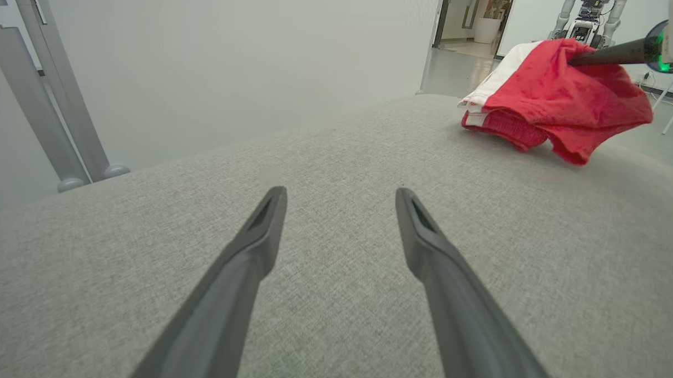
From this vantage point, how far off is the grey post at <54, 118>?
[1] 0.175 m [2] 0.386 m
[2]
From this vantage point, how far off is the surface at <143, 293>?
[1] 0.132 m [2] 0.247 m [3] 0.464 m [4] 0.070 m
[1]
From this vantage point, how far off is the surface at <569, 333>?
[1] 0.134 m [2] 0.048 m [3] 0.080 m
[1]
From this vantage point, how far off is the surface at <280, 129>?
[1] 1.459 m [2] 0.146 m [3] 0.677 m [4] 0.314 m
[3]
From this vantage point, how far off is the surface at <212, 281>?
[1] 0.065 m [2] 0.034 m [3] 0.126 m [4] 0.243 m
[1]
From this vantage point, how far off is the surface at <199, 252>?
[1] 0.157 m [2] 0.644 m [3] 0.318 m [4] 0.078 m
[1]
